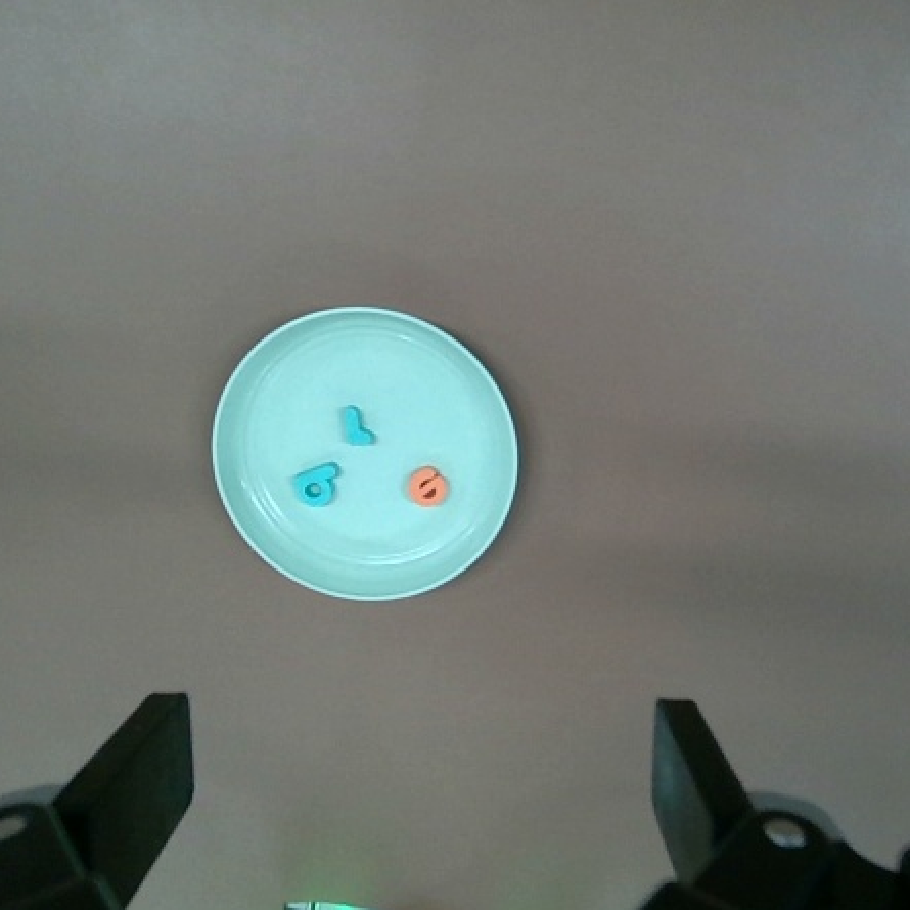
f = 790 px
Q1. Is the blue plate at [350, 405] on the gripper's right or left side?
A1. left

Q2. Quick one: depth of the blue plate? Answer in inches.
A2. roughly 20.5 inches

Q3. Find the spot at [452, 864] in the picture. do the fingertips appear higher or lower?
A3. higher

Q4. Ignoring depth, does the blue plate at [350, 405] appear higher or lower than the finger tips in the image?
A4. higher

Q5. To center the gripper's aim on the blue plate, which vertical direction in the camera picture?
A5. up

